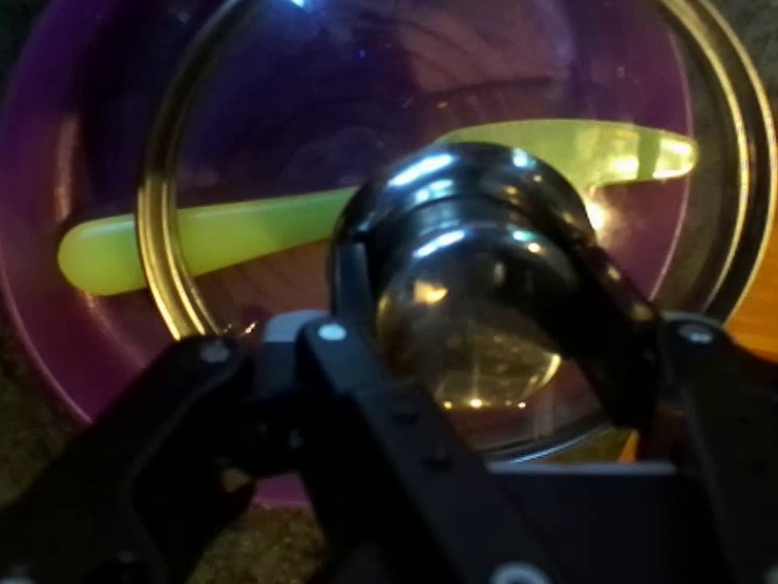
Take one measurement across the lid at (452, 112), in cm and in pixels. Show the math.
Real span ~ 14.3 cm
Edge pixels: (156, 122), (763, 102)
Span in pixels = sqrt((763 - 156)**2 + (122 - 102)**2) = 607 px
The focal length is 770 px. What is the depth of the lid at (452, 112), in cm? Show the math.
Depth = focal length * real span / span in pixels = 770 * 14.3 / 607 = 18.1 cm
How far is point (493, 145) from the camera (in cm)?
16.8
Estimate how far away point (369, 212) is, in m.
0.167
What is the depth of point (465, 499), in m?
0.080
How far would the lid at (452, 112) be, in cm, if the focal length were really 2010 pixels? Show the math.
Depth = focal length * real span / span in pixels = 2010 * 14.3 / 607 = 47.4 cm
